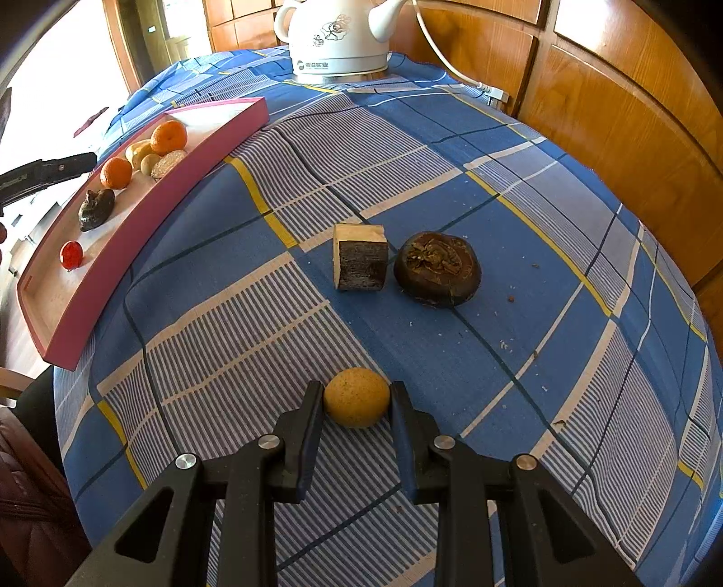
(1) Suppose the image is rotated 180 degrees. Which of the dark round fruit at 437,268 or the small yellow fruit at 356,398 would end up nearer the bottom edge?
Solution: The dark round fruit.
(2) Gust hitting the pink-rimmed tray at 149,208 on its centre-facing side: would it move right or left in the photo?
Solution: Left.
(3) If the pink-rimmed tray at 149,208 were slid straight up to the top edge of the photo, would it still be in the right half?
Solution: No.
